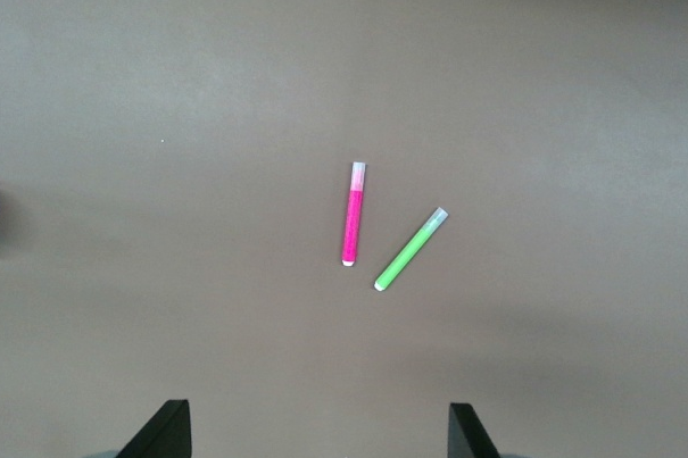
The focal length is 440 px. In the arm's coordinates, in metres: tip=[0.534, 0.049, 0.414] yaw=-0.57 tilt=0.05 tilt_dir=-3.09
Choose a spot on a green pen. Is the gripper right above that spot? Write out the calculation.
Green pen: pixel (439, 215)
Where the gripper would land: (354, 253)
Offset right in the image ≈ 0.108 m
Offset up in the image ≈ 0.049 m
Image right, in the arm's axes = (cos(yaw), sin(yaw)) = (cos(-0.57), sin(-0.57)) = (0.842, -0.540)
Image up, in the arm's axes = (-sin(yaw), cos(yaw)) = (0.540, 0.842)
Move = offset right × image right + offset up × image up = 0.108 × (0.842, -0.540) + 0.049 × (0.540, 0.842) = (0.117, -0.017) m
Goal = tip + move = (0.534, 0.049) + (0.117, -0.017) = (0.651, 0.032) m
Distance to move = √(0.117² + (-0.017)²) = 0.118 m
Lined up (within 0.02 m)? 0.118 ≥ 0.02, so no
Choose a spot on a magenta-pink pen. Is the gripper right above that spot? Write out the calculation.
Magenta-pink pen: pixel (358, 167)
Where the gripper would land: (354, 253)
Offset right in the image ≈ 0.007 m
Offset up in the image ≈ 0.110 m
Image right, in the arm's axes = (cos(yaw), sin(yaw)) = (cos(-0.57), sin(-0.57)) = (0.842, -0.540)
Image up, in the arm's axes = (-sin(yaw), cos(yaw)) = (0.540, 0.842)
Move = offset right × image right + offset up × image up = 0.007 × (0.842, -0.540) + 0.110 × (0.540, 0.842) = (0.065, 0.089) m
Goal = tip + move = (0.534, 0.049) + (0.065, 0.089) = (0.599, 0.138) m
Distance to move = √(0.065² + 0.089²) = 0.110 m
Lined up (within 0.02 m)? 0.110 ≥ 0.02, so no
